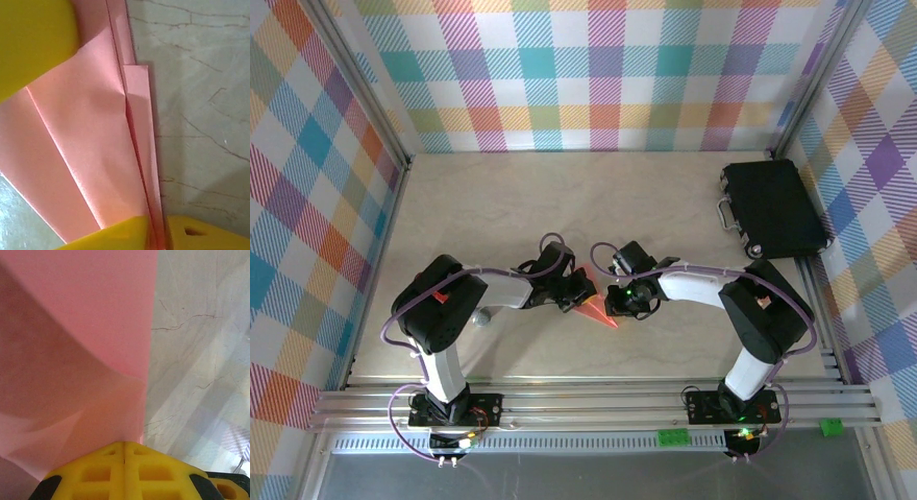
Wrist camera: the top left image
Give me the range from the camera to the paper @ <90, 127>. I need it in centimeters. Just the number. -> 9.3
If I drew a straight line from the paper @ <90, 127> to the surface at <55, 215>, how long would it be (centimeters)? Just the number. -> 4.3
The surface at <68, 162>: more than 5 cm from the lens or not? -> yep
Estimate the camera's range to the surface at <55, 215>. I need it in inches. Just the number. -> 4.7
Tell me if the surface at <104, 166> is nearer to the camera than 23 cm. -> yep
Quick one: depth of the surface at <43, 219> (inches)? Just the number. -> 4.9
